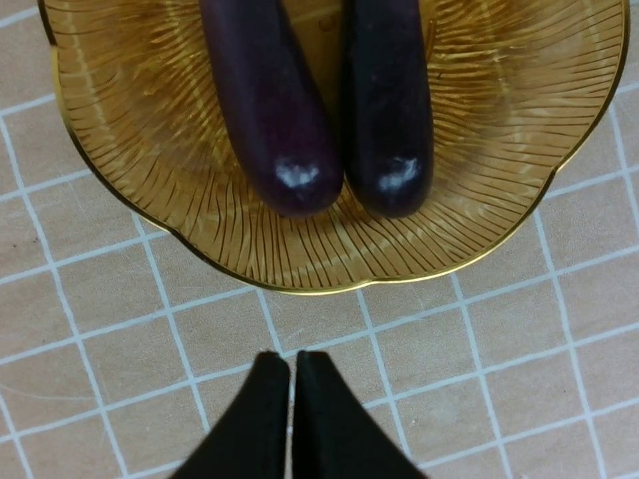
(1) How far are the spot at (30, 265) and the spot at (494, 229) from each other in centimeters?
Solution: 22.2
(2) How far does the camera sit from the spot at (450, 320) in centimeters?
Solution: 31.0
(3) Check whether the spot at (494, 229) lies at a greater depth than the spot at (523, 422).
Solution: nope
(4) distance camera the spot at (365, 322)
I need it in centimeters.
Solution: 30.6
